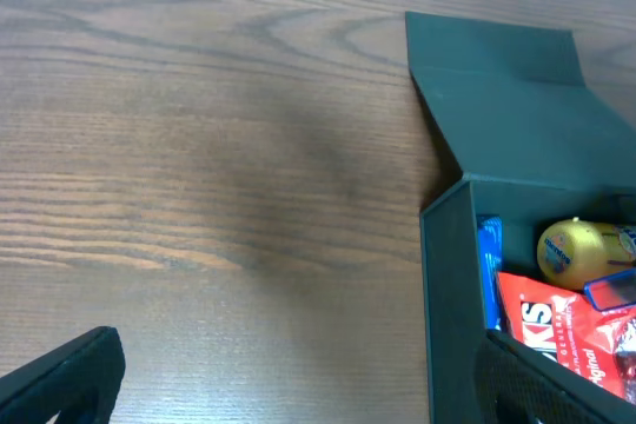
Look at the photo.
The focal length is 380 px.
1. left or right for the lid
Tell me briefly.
Hmm, right.
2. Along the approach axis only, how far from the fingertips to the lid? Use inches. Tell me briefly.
About 10.3 inches, forward only.
